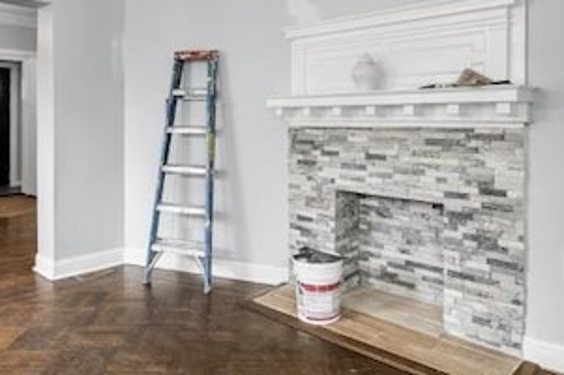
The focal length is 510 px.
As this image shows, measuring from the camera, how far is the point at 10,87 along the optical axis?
843 cm

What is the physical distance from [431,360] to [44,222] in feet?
9.94

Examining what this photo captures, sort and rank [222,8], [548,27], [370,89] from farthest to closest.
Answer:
[222,8]
[370,89]
[548,27]

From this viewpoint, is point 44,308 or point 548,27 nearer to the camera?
point 548,27

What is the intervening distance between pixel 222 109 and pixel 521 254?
2.32 meters

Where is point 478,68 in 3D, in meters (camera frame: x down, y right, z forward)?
(-0.66, 1.06, 2.79)

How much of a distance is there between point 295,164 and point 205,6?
4.75ft

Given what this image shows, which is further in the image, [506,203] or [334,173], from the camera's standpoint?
[334,173]

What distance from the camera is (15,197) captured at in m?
7.84

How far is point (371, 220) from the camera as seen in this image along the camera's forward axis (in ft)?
12.0

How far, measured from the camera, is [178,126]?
4026 millimetres

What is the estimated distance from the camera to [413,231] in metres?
3.45

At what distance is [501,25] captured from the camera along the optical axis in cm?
268

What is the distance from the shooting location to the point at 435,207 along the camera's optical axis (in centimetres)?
328

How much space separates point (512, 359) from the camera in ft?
8.99

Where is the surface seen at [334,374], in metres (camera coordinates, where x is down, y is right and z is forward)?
(0.90, 0.25, 2.62)

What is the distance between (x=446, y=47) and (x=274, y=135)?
4.57ft

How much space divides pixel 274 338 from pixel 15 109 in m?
7.34

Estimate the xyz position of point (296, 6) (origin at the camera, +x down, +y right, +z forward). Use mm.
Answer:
(-1293, 102, 3553)

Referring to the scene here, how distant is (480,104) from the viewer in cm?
265

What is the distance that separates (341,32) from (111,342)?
7.66 feet

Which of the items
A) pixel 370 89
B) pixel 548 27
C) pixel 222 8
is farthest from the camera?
pixel 222 8
